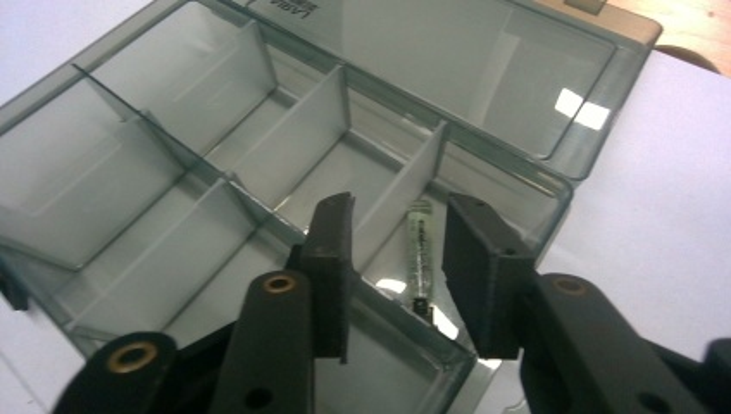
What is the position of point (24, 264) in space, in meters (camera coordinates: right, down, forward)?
(-0.116, 0.020, 0.127)

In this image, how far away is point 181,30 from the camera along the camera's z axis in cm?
19.1

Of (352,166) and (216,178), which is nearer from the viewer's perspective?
(216,178)

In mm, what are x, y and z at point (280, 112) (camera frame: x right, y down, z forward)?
(-43, -47, 190)

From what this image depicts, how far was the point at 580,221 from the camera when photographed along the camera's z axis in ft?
0.52

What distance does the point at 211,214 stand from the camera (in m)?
0.13

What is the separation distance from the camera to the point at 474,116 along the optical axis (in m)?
0.18

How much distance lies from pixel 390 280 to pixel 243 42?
4.75 inches

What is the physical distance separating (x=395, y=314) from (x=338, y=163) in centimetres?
7.8

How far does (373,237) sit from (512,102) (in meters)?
0.11

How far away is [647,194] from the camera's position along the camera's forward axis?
6.40 inches

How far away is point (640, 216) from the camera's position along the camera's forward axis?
15.8 centimetres

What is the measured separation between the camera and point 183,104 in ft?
0.51

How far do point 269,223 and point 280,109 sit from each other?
0.07 m

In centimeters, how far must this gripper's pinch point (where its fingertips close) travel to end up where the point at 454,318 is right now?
5.4

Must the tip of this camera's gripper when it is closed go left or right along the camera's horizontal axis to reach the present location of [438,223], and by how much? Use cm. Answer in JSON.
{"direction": "right", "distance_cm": 2.3}

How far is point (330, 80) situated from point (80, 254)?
12.5 cm

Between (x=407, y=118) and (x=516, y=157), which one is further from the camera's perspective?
(x=407, y=118)

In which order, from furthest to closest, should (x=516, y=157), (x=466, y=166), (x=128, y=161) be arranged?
1. (x=466, y=166)
2. (x=128, y=161)
3. (x=516, y=157)

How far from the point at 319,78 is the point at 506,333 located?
163 millimetres

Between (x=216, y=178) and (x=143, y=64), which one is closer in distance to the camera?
(x=216, y=178)

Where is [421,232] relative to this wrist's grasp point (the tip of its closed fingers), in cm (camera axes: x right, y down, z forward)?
(1.4, 0.4, 4.0)

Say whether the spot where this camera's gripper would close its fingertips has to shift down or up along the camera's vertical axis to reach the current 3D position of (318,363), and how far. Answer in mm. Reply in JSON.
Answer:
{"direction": "down", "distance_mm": 51}

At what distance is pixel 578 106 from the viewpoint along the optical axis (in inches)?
7.22

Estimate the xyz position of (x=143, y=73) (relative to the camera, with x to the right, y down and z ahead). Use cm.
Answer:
(-10.8, -6.5, 18.3)

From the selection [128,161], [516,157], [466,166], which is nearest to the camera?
[516,157]

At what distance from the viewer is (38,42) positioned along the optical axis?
0.22 m
